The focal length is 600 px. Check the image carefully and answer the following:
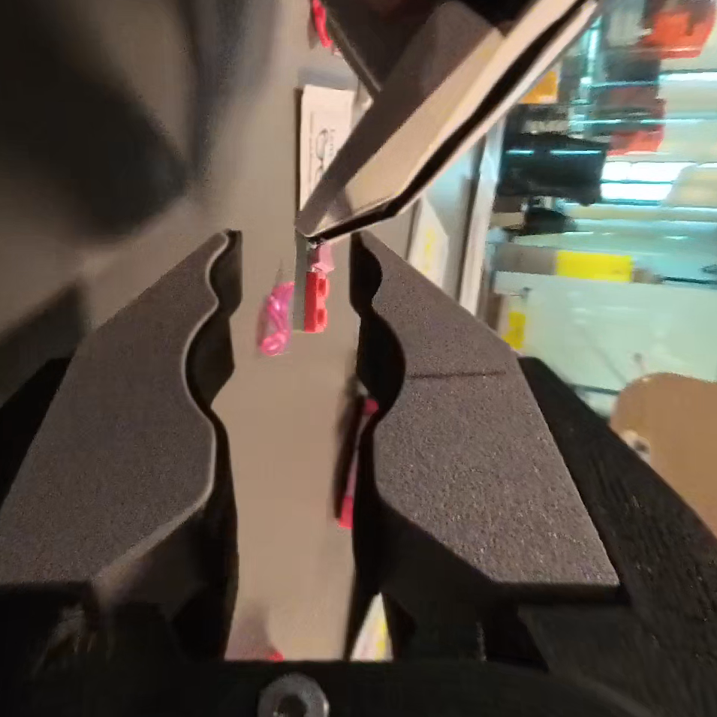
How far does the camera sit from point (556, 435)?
3.39 inches

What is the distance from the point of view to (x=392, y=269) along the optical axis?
0.117 m

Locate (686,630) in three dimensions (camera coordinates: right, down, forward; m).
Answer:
(0.031, 0.026, 0.067)

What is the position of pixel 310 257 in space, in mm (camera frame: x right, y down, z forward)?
(-15, -29, 164)

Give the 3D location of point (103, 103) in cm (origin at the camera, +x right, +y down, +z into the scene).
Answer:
(-5.2, -5.3, 11.3)

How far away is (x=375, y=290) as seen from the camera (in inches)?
4.48

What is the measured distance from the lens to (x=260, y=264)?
7.50 inches

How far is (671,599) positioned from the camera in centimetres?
6.9

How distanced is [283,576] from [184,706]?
211 mm

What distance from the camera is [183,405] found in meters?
0.085

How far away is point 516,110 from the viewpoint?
430.5 centimetres

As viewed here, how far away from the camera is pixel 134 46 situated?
11.8cm

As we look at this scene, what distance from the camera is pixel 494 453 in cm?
8.3
